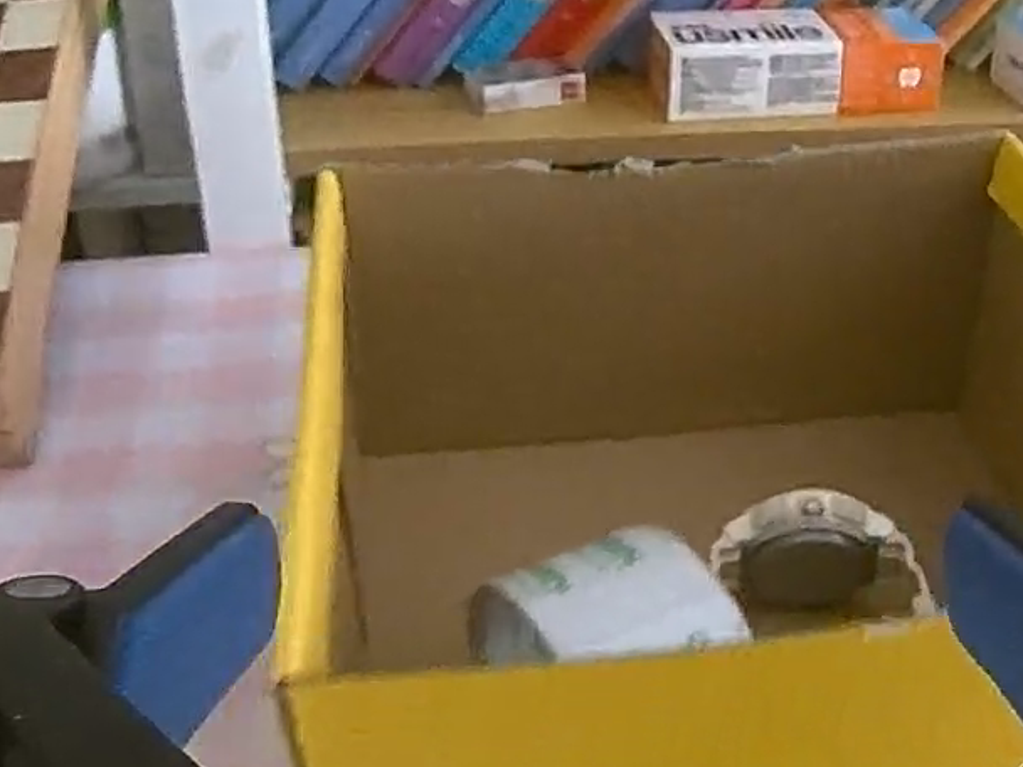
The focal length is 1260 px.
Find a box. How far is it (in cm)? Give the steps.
Location: (710, 61)
Edge pixels: (649, 68), (944, 57)
Apparent size = sqrt((944 - 649)**2 + (68 - 57)**2) = 295 px
Physical size ~ 15.3 cm
Distance from the camera = focal length * physical size / apparent size = 1260 * 15.3 / 295 = 65.3 cm
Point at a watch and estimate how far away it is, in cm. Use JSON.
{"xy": [823, 554], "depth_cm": 36.5}
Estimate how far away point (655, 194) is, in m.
0.416
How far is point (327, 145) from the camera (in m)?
0.595
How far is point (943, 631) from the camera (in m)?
0.231
